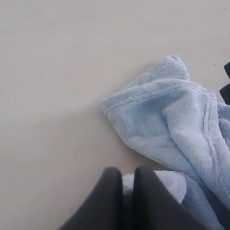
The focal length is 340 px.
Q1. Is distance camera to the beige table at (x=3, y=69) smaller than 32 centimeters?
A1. no

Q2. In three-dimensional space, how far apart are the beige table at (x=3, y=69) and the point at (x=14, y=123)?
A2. ~9.5 centimeters

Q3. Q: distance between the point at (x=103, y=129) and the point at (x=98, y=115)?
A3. ~2.4 centimeters

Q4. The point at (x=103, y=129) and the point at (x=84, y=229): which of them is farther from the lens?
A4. the point at (x=103, y=129)

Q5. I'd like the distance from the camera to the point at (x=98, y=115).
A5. ~48.3 centimeters

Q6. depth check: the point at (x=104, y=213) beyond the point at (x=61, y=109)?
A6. no

